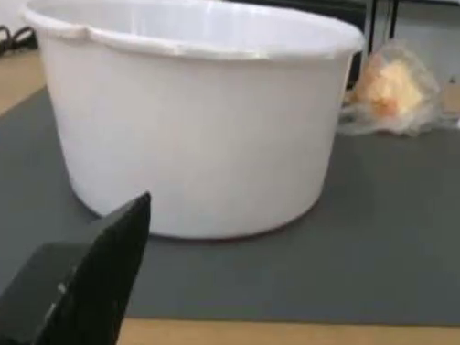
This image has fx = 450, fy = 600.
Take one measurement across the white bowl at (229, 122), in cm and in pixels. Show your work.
True span ≈ 17.2 cm
Edge pixels: (53, 104), (334, 133)
Span in pixels = sqrt((334 - 53)^2 + (133 - 104)^2) = 282 px
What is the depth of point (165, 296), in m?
0.231
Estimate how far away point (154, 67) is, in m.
0.218
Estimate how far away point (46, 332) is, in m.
0.077
